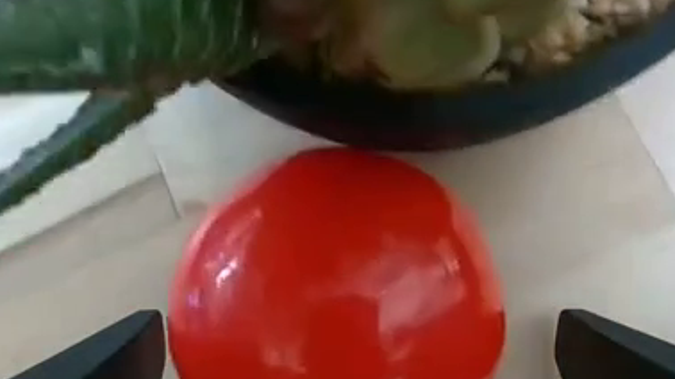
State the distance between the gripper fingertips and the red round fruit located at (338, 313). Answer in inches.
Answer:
~1.3 inches
